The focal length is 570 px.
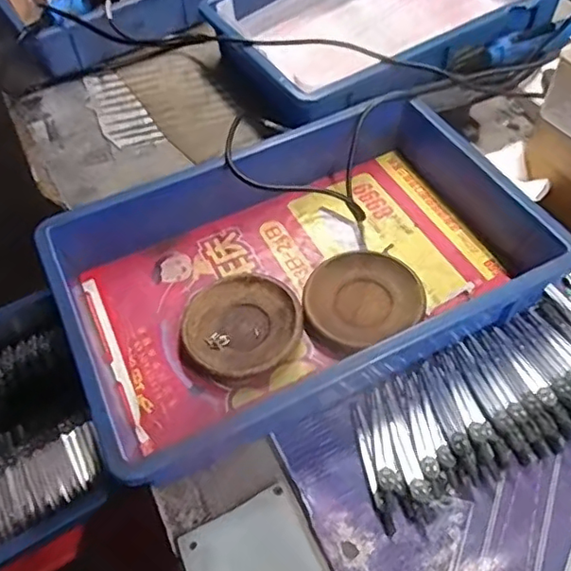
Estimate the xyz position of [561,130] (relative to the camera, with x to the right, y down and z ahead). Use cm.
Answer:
(26.7, -14.9, 55.8)

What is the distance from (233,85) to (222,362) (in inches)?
16.13

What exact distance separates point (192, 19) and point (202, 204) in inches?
15.47

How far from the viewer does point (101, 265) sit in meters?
0.607

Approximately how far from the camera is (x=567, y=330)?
0.523 meters

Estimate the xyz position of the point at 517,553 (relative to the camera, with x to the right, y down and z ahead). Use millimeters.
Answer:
(176, 203, 428)

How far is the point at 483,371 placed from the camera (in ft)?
1.669

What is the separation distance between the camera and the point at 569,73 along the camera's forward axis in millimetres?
514

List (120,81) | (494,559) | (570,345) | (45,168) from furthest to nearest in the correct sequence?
(120,81) → (45,168) → (570,345) → (494,559)

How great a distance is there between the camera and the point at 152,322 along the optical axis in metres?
0.562

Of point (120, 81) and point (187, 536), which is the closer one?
point (187, 536)

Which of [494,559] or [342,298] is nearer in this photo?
[494,559]

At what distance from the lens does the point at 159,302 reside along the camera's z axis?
577 mm

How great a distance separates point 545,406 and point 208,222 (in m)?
0.385

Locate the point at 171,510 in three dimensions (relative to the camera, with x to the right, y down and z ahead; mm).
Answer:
(-92, 182, 459)

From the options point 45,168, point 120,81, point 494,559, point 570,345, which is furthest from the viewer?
point 120,81

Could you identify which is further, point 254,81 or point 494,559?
point 254,81

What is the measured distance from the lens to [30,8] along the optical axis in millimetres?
891

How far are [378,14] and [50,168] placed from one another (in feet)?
1.718

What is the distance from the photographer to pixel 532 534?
435 mm

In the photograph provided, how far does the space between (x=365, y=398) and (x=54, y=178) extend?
464mm

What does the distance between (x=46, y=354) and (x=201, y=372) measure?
24.4 centimetres

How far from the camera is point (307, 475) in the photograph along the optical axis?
1.547ft
